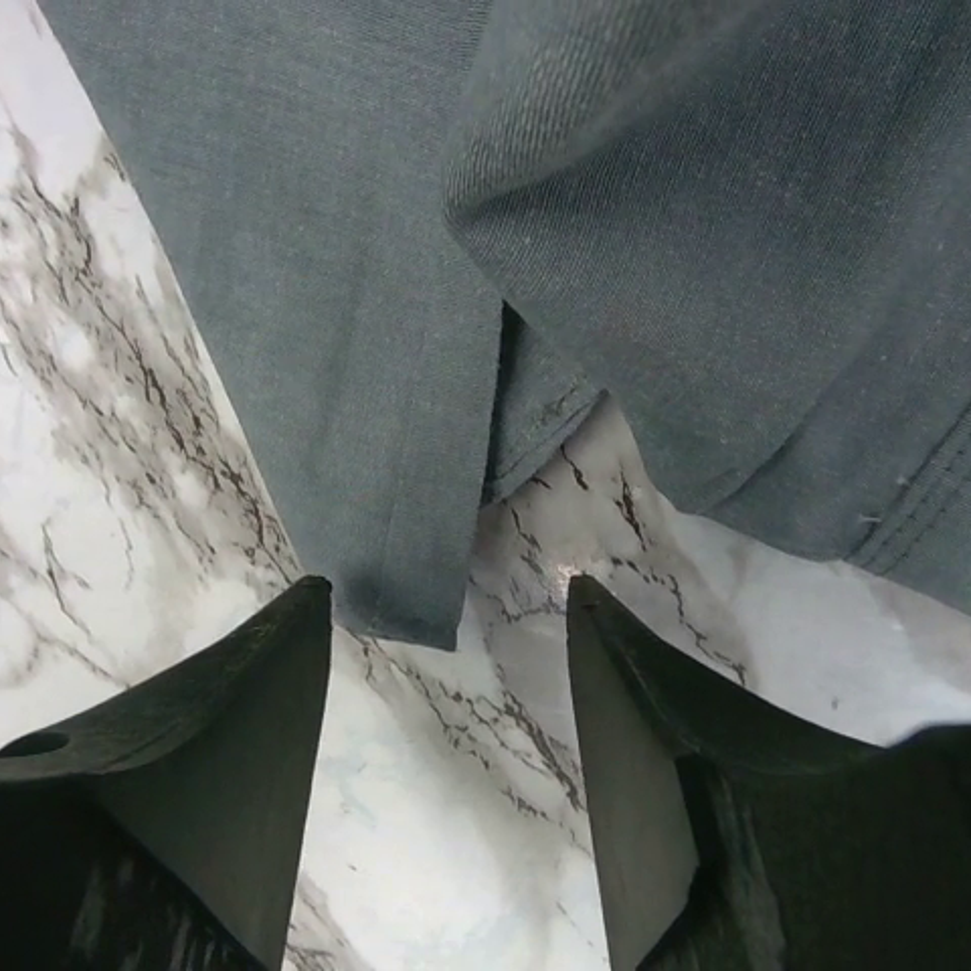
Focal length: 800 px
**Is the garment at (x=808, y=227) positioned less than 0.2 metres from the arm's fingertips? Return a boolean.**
true

